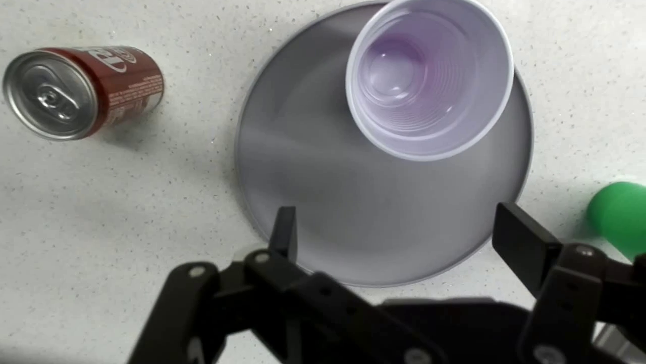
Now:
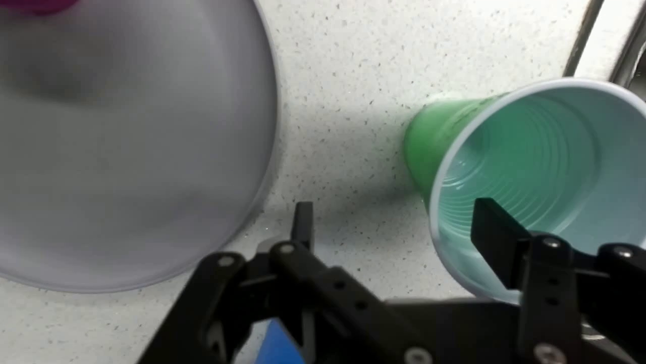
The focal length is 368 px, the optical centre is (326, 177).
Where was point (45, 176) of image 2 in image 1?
[346, 207]
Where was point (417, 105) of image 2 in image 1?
[605, 181]
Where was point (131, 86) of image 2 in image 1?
hidden
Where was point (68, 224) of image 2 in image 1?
[352, 239]
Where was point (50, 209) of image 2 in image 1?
[343, 228]
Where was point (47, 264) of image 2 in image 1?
[331, 264]
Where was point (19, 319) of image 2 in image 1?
hidden
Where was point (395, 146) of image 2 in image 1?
[583, 207]
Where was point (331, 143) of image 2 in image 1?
[541, 201]
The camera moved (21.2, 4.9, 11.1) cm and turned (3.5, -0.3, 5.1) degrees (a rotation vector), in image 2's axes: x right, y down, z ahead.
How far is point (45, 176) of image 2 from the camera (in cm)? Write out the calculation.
Match in image 1: (346, 207)
Lens distortion: small
Corrected for the turn = (346, 207) rotated by (-3.5, 0.3, -5.1) degrees = (352, 228)
Parallax in x = 352 - 45 = 307 px
Pixels from centre = 352 - 326 = 26 px
Depth = (focal length * move right - pixels from centre * move ahead) / parallax = (368 * 21.2 - 26 * 11.1) / 307 = (7801.6 - 288.6) / 307 = 7513 / 307 = 24.5 cm
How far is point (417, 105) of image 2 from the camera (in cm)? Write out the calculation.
Match in image 1: (605, 181)
Lens distortion: small
Corrected for the turn = (605, 181) rotated by (-3.5, 0.3, -5.1) degrees = (608, 179)
Parallax in x = 608 - 417 = 191 px
Pixels from centre = 608 - 326 = 282 px
Depth = (focal length * move right - pixels from centre * move ahead) / parallax = (368 * 21.2 - 282 * 11.1) / 191 = (7801.6 - 3130.2) / 191 = 4671.4 / 191 = 24.5 cm
